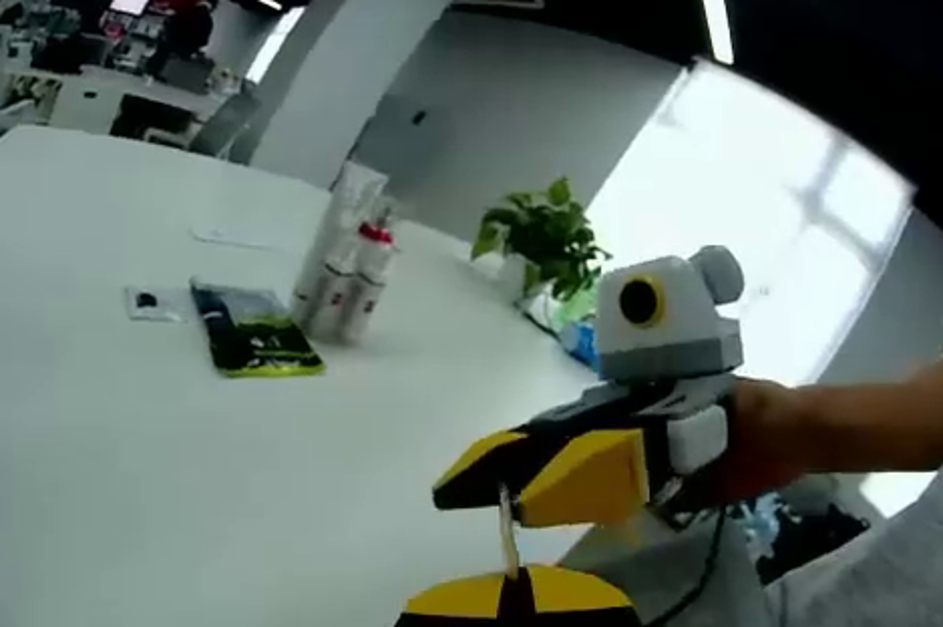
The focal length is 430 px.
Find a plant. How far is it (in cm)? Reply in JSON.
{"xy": [541, 228], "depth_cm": 110.2}
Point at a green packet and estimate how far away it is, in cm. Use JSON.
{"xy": [256, 342], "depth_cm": 34.8}
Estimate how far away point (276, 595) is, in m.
0.182
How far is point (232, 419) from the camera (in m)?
0.265
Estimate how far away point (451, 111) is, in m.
2.871
